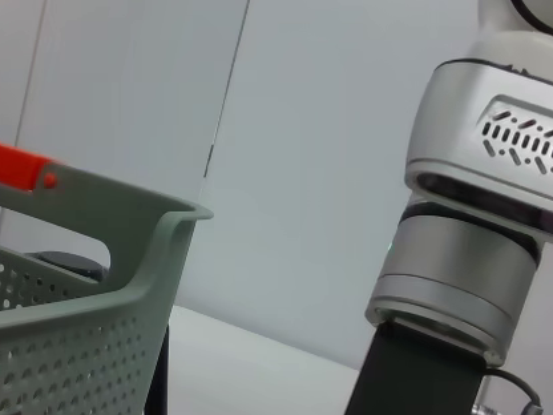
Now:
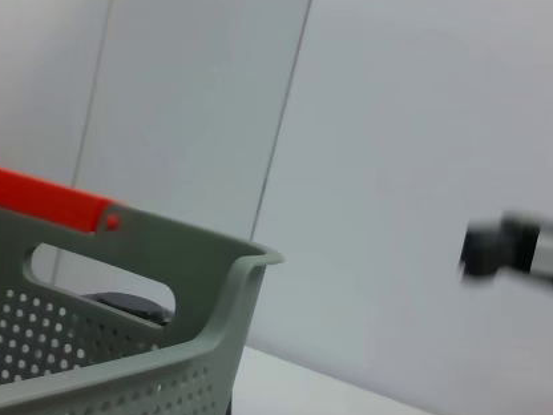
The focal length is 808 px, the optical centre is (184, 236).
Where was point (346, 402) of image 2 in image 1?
[284, 362]
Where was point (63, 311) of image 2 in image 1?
[1, 268]
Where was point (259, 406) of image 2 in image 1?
[200, 365]
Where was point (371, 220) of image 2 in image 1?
[312, 187]
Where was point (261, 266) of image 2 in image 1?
[190, 221]
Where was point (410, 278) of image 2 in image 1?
[348, 244]
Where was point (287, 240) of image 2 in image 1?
[231, 206]
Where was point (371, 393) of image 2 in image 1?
[309, 354]
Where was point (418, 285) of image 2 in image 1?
[355, 250]
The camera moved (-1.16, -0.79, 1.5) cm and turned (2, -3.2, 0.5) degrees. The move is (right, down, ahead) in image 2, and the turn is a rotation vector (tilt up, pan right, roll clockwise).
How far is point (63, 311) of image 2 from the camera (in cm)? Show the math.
In image 1: (1, 268)
Lens distortion: small
With the camera's turn undone = (1, 268) rotated by (-2, 3.2, -0.5) degrees = (48, 297)
Disparity in x = 48 − 63 = -15 px
Pixels from centre = 48 − 184 = -136 px
Depth = (focal length × move right − pixels from centre × move ahead) / disparity = (808 × (-1.16) − (-136) × 1.5) / (-15) = (-937.28 − (-204)) / (-15) = -733.28 / (-15) = 48.9 cm
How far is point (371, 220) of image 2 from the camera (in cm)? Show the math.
In image 1: (312, 187)
Lens distortion: small
With the camera's turn undone = (312, 187) rotated by (-2, 3.2, -0.5) degrees = (358, 214)
Disparity in x = 358 − 371 = -13 px
Pixels from centre = 358 − 184 = 174 px
Depth = (focal length × move right − pixels from centre × move ahead) / disparity = (808 × (-1.16) − 174 × 1.5) / (-13) = (-937.28 − 261) / (-13) = -1198.28 / (-13) = 92.2 cm
